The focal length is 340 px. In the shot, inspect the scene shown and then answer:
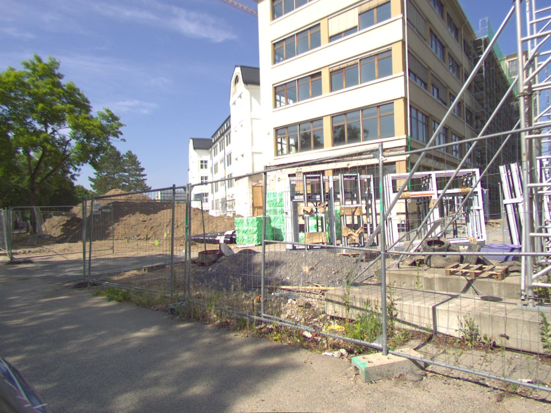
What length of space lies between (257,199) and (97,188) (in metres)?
51.7

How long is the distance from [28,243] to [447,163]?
32.6 meters

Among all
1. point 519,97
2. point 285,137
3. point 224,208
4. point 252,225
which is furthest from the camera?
point 224,208

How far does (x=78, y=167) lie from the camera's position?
25.1 metres

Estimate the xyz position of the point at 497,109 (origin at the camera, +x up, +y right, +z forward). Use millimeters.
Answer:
(1492, 3508, 5336)

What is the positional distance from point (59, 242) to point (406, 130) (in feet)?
77.6

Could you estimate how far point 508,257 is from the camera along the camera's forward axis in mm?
6618

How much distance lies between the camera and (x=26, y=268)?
11643 mm

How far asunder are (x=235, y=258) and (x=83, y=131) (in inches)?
677

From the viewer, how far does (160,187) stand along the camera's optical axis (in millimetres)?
6121

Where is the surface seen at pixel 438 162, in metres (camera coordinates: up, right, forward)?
(3.59, 13.82, 28.77)

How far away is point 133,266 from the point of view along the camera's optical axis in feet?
36.1

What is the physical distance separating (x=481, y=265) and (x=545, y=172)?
105 inches

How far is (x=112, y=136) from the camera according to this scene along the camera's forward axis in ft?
79.7

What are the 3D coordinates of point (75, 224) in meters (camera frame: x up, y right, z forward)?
(-1.37, -15.23, 26.62)

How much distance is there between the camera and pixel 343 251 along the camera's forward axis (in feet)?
32.8

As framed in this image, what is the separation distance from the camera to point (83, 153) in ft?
70.1

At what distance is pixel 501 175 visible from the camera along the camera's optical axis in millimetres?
8616

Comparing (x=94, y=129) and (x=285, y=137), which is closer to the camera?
(x=94, y=129)

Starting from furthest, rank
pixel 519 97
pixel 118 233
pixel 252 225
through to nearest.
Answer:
1. pixel 118 233
2. pixel 252 225
3. pixel 519 97

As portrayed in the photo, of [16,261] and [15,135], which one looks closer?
[16,261]

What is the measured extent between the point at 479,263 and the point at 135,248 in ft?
48.3
